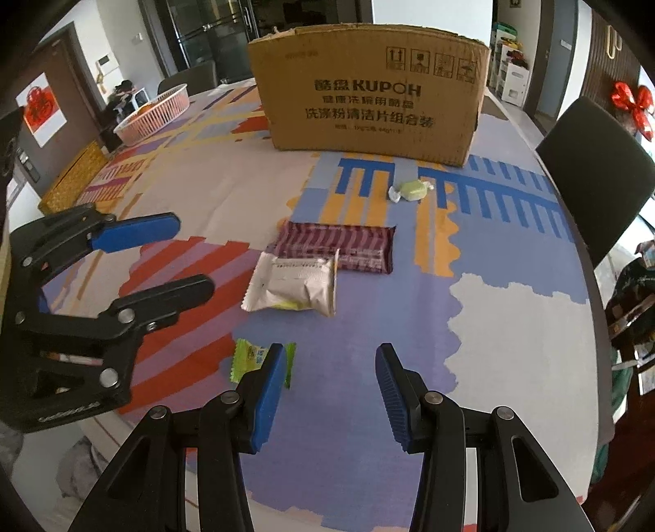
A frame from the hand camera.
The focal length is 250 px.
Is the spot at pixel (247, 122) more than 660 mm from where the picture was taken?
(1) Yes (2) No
2
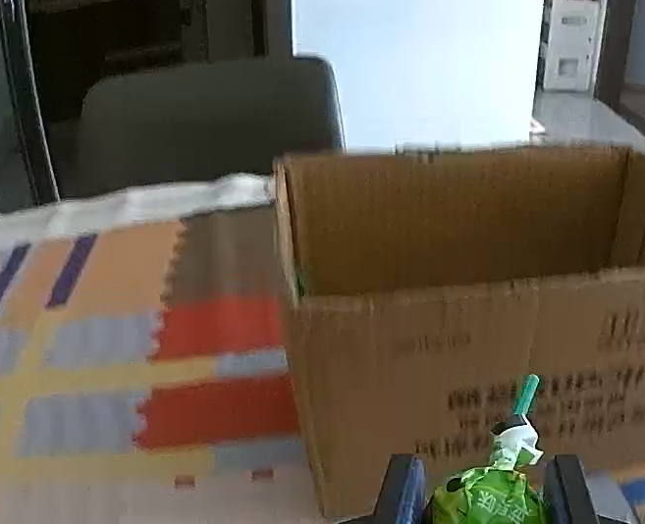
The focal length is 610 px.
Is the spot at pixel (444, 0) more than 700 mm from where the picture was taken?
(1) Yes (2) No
1
